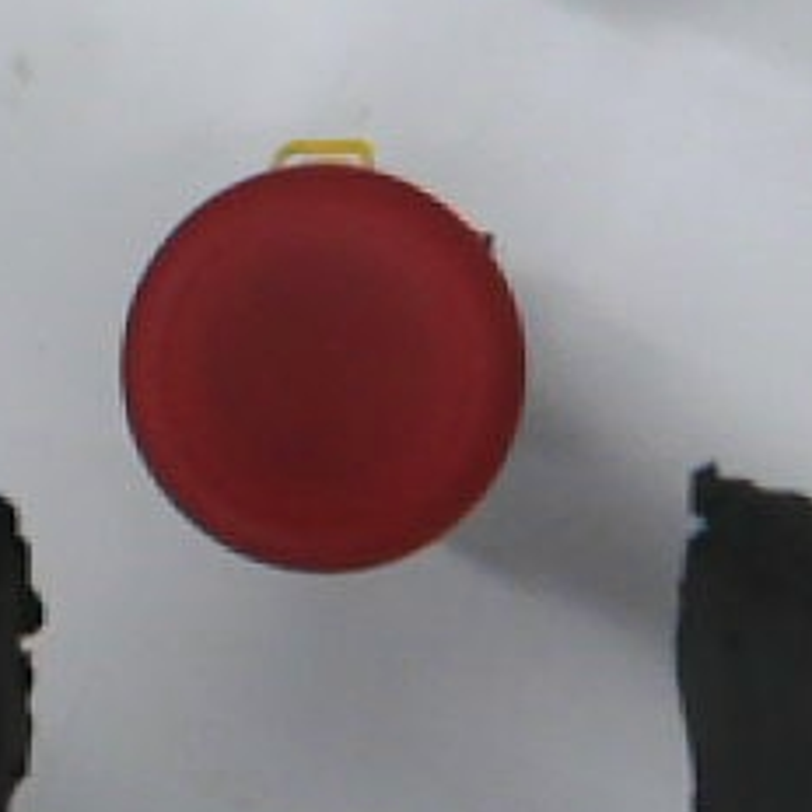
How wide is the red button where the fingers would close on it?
37mm
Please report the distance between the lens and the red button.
159mm
